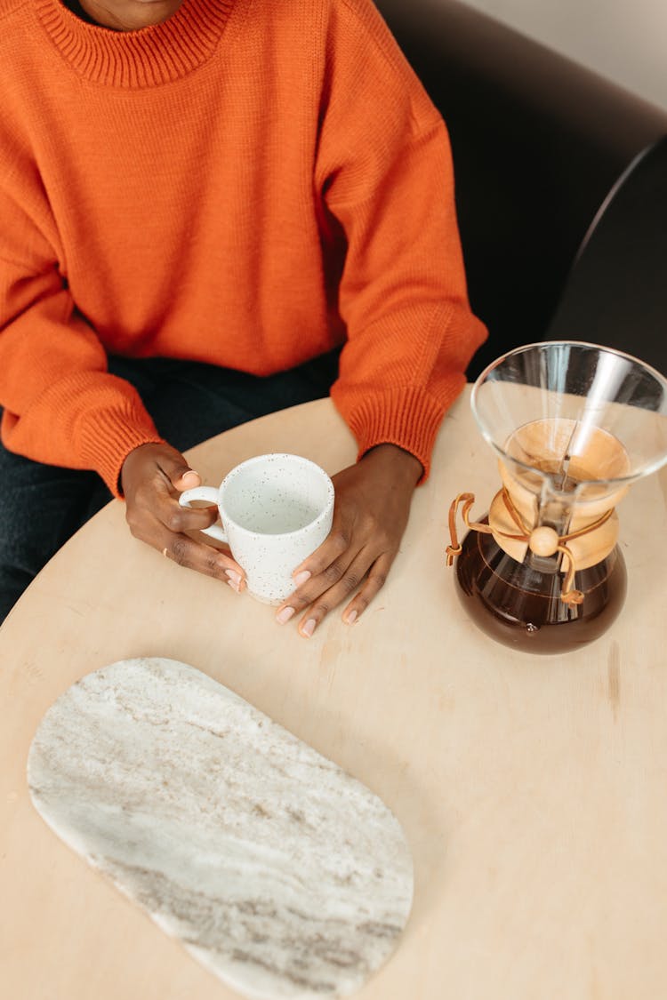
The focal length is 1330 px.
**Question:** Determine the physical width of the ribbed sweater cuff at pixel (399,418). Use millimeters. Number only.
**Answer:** 85

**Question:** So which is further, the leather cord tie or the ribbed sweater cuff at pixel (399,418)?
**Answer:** ribbed sweater cuff

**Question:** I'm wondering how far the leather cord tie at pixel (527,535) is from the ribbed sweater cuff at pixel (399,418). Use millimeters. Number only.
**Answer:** 248

